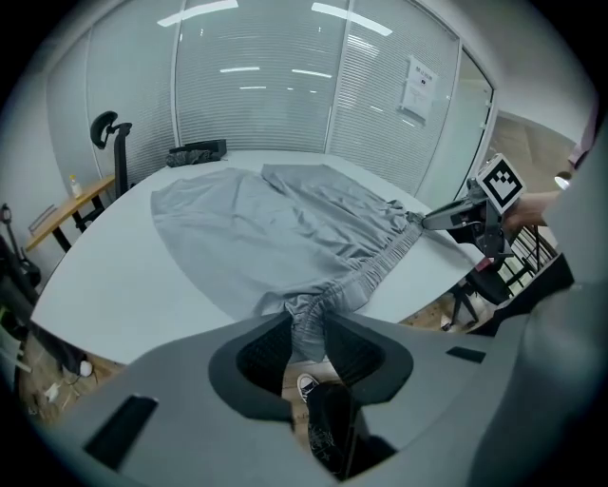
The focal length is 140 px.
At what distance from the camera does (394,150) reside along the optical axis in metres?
0.95

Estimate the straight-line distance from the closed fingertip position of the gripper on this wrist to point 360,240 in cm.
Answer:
12.8

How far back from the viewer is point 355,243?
18.9 cm

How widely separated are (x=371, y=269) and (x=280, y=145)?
1007 mm

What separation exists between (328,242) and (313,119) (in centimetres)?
99.2

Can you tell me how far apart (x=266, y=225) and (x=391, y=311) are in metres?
0.19

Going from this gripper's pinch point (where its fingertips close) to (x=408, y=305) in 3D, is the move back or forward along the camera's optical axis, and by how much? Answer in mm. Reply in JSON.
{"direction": "forward", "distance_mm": 35}

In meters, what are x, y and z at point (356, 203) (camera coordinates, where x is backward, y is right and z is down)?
(-0.291, 0.112, -0.086)

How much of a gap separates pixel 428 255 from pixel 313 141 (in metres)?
0.98

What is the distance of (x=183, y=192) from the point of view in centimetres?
26.1

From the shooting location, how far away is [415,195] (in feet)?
4.16

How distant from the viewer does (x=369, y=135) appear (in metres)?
0.87

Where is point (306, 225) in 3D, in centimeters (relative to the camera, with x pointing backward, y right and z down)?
(-20.4, 0.3, -2.5)

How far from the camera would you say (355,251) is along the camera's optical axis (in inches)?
7.01

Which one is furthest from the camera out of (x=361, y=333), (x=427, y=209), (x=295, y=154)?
(x=295, y=154)

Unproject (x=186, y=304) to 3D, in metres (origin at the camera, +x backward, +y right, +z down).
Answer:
(-0.114, -0.119, 0.062)

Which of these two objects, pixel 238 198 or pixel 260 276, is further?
pixel 238 198

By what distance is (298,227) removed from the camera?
0.20 meters

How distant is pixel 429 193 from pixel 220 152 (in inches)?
76.71

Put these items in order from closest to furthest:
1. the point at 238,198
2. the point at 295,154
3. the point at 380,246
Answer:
the point at 380,246 < the point at 238,198 < the point at 295,154

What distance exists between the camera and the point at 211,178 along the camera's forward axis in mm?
338

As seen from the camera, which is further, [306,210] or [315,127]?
[315,127]

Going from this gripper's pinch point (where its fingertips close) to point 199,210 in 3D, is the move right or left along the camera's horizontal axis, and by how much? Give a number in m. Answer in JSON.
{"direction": "left", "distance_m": 0.194}

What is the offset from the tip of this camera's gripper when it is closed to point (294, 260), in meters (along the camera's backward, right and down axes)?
(-0.047, -0.020, -0.035)

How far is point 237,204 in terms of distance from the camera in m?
0.23

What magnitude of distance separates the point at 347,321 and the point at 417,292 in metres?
0.15

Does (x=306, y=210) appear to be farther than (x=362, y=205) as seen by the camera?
No
